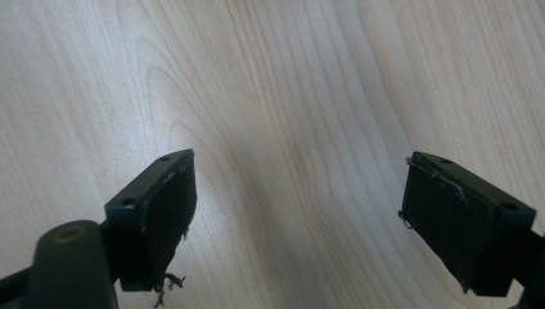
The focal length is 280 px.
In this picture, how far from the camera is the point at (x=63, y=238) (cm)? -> about 6.1cm
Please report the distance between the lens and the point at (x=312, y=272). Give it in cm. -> about 15.3cm
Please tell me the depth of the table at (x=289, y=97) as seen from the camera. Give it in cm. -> about 14.7cm
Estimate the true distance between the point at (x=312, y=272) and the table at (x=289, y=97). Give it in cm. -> about 9.6cm
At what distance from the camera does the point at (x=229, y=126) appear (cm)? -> about 14.4cm
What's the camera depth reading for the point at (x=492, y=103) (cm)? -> about 16.0cm
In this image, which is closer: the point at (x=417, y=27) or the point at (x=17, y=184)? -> the point at (x=17, y=184)
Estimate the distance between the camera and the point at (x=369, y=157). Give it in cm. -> about 15.3cm
